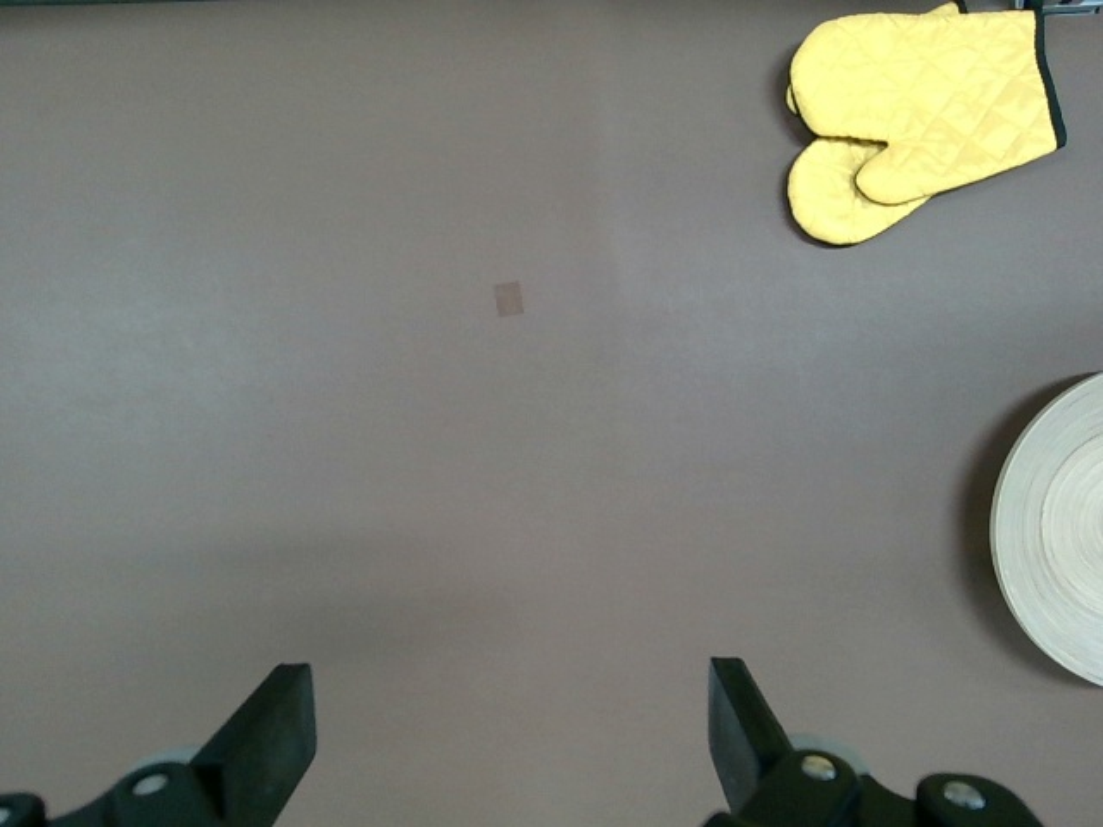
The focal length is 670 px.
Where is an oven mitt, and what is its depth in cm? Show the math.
Location: (952, 90)
Endpoints: (809, 124), (1048, 74)
Size in the image = sqrt((1048 - 809)**2 + (124 - 74)**2) = 244 px
Physical size ~ 21.7 cm
Depth = focal length * physical size / size in the image = 670 * 21.7 / 244 = 59.6 cm
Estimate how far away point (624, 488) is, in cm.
61.4
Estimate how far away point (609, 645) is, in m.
0.618
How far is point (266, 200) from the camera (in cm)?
60.6
